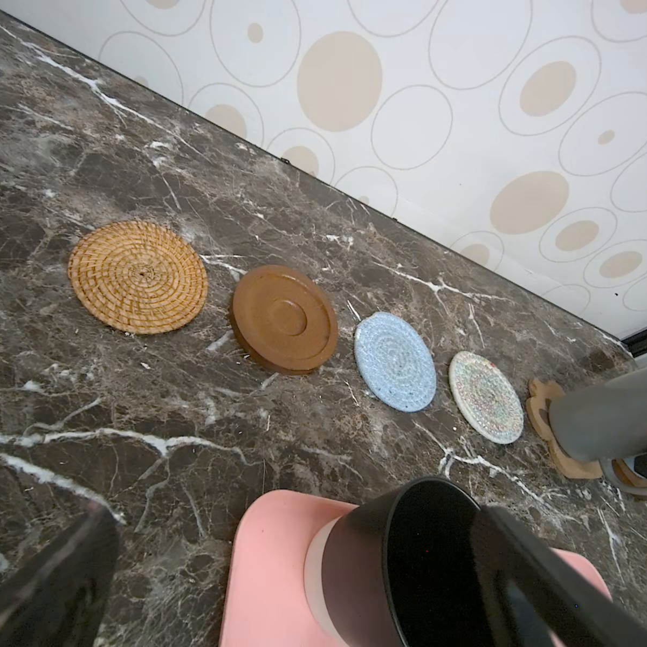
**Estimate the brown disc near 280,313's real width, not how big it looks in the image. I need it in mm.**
About 106 millimetres

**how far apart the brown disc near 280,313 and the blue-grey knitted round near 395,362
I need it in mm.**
About 134 millimetres

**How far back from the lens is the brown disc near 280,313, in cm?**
About 34.7 centimetres

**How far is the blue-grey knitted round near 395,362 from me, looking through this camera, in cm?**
About 38.5 centimetres

